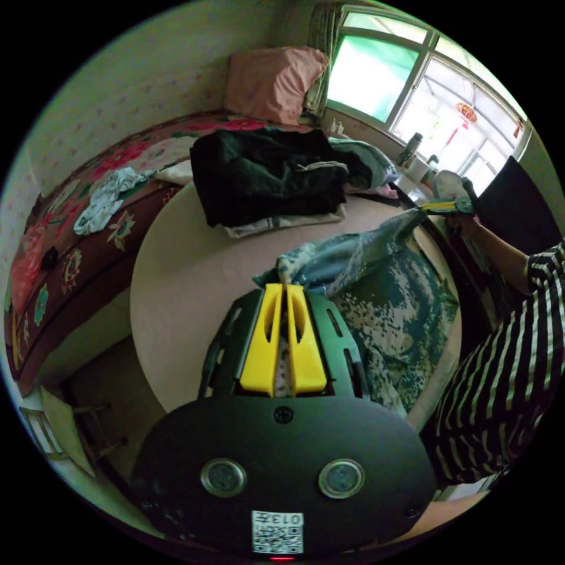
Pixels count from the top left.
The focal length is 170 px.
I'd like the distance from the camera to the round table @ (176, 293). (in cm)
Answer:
21.1 cm
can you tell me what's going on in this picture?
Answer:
someone in a striped top is handling a camouflage-patterned garment with yellow-tipped grippers over a round table, with a pile of dark clothes, a flowery bed and a bright window behind.
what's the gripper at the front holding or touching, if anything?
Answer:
looks like part of the camouflage-patterned cloth
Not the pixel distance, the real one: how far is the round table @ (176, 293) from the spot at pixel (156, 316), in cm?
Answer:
4.6 cm
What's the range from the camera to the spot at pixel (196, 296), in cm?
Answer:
21.6 cm
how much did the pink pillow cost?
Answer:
can't tell from a photo
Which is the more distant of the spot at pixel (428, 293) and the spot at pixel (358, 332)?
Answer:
the spot at pixel (428, 293)
